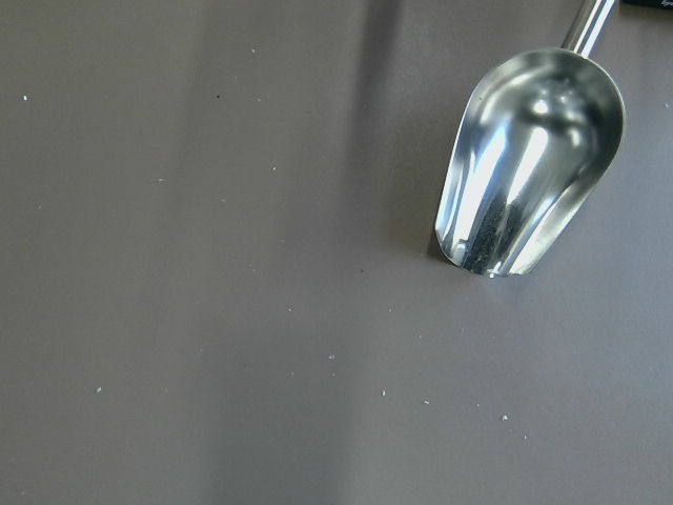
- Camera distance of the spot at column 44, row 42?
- 37.5cm
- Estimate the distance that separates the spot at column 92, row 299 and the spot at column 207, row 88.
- 17.5cm
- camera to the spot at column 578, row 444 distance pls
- 31.6cm
